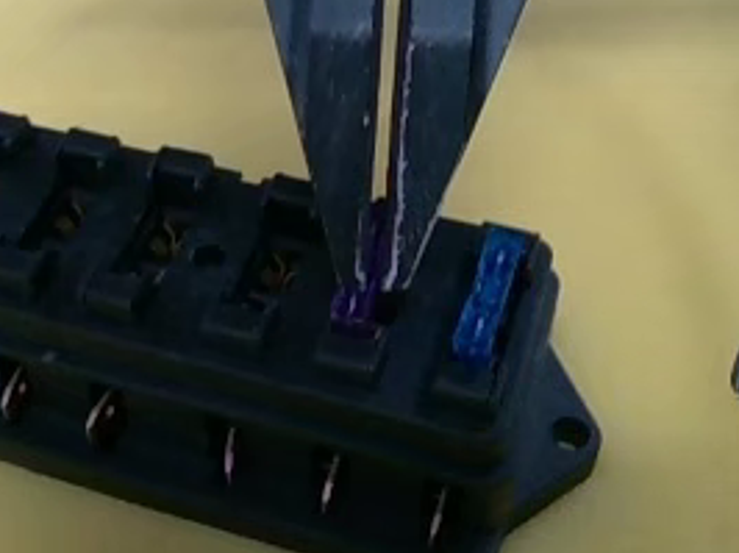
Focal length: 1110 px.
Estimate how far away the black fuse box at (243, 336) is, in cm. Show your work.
Real size ≈ 4.9 cm
Endpoints: (191, 519), (288, 180)
Size in the image = sqrt((288 - 191)^2 + (519 - 180)^2) = 353 px
Depth = focal length * real size / size in the image = 1110 * 4.9 / 353 = 15.4 cm
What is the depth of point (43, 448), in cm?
15.6
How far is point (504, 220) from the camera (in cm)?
19.1
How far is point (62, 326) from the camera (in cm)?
14.6
